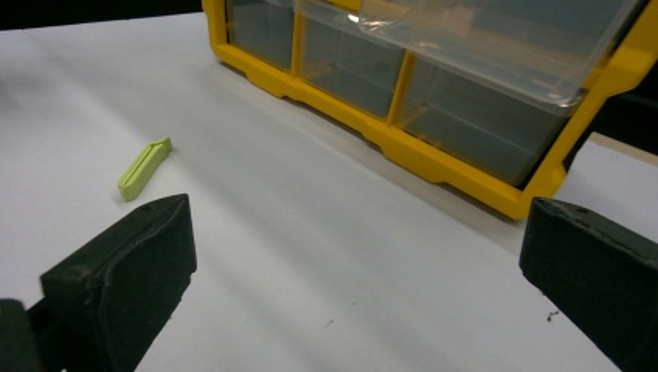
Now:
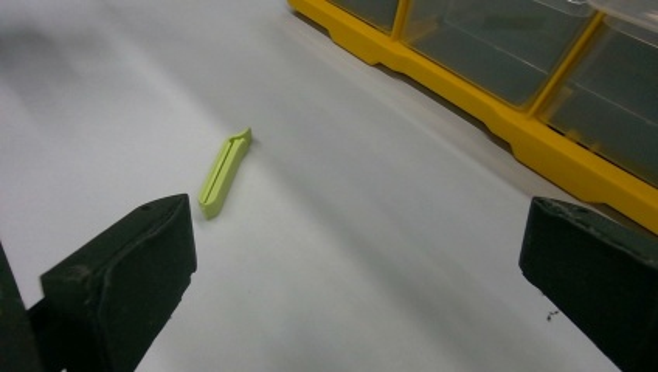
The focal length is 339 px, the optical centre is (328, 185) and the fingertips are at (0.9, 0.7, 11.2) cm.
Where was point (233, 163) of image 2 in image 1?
[151, 160]
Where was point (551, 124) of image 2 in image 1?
[407, 129]
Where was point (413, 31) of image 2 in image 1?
[309, 71]
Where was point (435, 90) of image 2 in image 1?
[325, 112]
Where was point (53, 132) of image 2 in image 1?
out of view
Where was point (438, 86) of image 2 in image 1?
[327, 108]
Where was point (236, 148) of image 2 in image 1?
[155, 150]
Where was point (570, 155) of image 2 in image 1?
[421, 151]
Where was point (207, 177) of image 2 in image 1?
[128, 169]
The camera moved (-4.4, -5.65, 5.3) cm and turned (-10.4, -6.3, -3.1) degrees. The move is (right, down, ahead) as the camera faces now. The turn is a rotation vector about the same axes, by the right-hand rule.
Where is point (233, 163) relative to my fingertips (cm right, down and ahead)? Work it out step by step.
In image 1: (151, 160)
Lens distortion: small
Corrected for the turn = (151, 160) rotated by (10.4, 6.3, 3.1) degrees = (195, 91)
Parallax in y = 91 - 163 = -72 px
Pixels from centre = 91 - 185 = -94 px
Depth = (focal length · move down - pixels from centre · move ahead) / parallax = (339 · (-5.65) - (-94) · 5.3) / (-72) = (-1915.35 - (-498.2)) / (-72) = -1417.15 / (-72) = 19.7 cm
Right of the camera = (x - centre x) · depth / focal length = (233 - 328) · 19.7 / 339 = -5.5 cm
Down from the camera = (y - centre y) · depth / focal length = (163 - 185) · 19.7 / 339 = -1.3 cm
From the fingertips = (right, down, depth) - fingertips = (-5.5, -1.3, 19.7) - (0.9, 0.7, 11.2) = (-6.4, -2.0, 8.5) cm
Would the fingertips close on that exact spot? no
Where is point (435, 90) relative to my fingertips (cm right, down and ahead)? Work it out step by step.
In image 1: (325, 112)
Lens distortion: small
Corrected for the turn = (325, 112) rotated by (10.4, 6.3, 3.1) degrees = (369, 45)
Parallax in x = 369 - 435 = -66 px
Pixels from centre = 369 - 328 = 41 px
Depth = (focal length · move right - pixels from centre · move ahead) / parallax = (339 · (-4.4) - 41 · 5.3) / (-66) = (-1491.6 - 217.3) / (-66) = -1708.9 / (-66) = 25.9 cm
Right of the camera = (x - centre x) · depth / focal length = (435 - 328) · 25.9 / 339 = 8.2 cm
Down from the camera = (y - centre y) · depth / focal length = (90 - 185) · 25.9 / 339 = -7.3 cm
From the fingertips = (right, down, depth) - fingertips = (8.2, -7.3, 25.9) - (0.9, 0.7, 11.2) = (7.3, -8.0, 14.7) cm
Would the fingertips close on that exact spot? no
